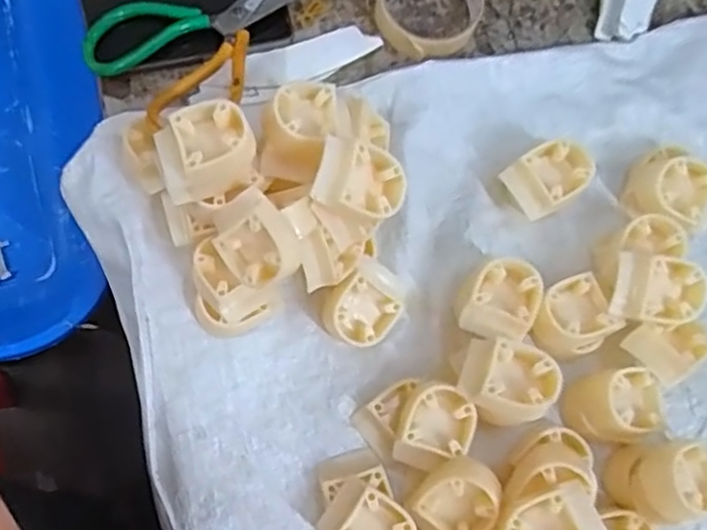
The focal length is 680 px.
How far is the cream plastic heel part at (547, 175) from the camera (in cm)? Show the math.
Edges: (514, 202), (585, 149)
Actual span ≈ 6.8 cm
Span in pixels = √((585 − 514)² + (202 − 149)²) = 89 px
Distance from the camera = focal length × actual span ÷ span in pixels = 680 × 6.8 ÷ 89 = 52.0 cm
